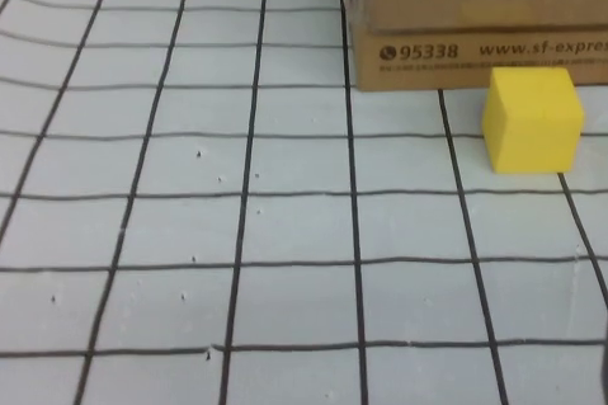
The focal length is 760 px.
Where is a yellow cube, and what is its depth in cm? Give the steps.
Position in the image: (535, 119)
Edges: (533, 67), (533, 173)
Span in the image = 173 − 67 = 106 px
Physical span ≈ 5.1 cm
Depth = focal length × physical span / span in the image = 760 × 5.1 / 106 = 36.6 cm
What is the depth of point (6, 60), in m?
0.434
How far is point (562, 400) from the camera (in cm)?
28.0
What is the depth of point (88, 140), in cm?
38.3
